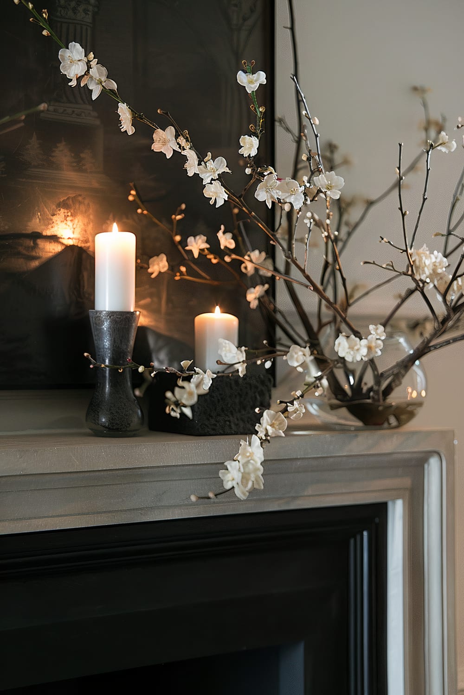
Is the tall white pillar candle seen at (115, 270) at less than 4 m from the camera? yes
Tell me how far into the scene the dark glass candle holder seen at (112, 380) sits, measured from the camera. I need it in meters. A rough figure will do. 1.6
Is the spot at pixel (17, 541) nearer the camera than the spot at pixel (398, 38) is? yes
What distance separates the spot at pixel (17, 541) from the round glass vase seen at (369, 408)? I need it in meters. A rough figure will do. 0.6
